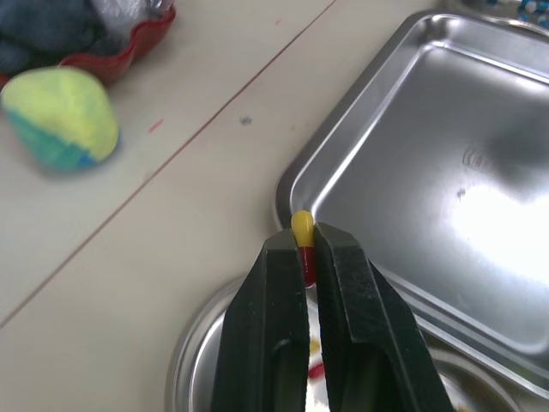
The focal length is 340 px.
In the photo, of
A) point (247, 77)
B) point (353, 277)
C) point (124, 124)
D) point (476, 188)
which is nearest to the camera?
point (353, 277)

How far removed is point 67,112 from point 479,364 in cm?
27.1

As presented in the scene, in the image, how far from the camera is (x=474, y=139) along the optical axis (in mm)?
271

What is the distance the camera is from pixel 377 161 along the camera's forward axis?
0.843 feet

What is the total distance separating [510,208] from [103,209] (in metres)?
0.286

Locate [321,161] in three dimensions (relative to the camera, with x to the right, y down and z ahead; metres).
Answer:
(0.031, -0.033, 0.239)

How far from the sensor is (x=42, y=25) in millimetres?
244

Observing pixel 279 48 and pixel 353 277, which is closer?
pixel 353 277

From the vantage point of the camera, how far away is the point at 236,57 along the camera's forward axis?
321 mm

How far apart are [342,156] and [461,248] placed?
0.104 m

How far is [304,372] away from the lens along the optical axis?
0.197 ft

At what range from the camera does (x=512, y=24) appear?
0.325 m

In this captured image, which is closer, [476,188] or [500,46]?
[476,188]

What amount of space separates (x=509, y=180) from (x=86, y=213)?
1.004 ft

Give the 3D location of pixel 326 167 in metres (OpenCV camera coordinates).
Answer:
(0.036, -0.029, 0.245)

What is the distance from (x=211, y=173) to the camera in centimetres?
24.8

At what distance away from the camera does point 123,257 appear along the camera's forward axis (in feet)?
0.696

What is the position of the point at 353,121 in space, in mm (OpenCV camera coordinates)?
(60, -68, 264)

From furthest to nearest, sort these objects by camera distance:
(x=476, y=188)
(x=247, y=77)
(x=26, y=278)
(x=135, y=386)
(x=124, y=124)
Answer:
(x=247, y=77) > (x=124, y=124) > (x=476, y=188) > (x=26, y=278) > (x=135, y=386)

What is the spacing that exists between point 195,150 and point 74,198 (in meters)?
0.092

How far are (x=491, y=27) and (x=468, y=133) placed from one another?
12.9 cm

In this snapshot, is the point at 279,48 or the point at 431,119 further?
the point at 279,48

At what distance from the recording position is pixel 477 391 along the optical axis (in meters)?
0.164
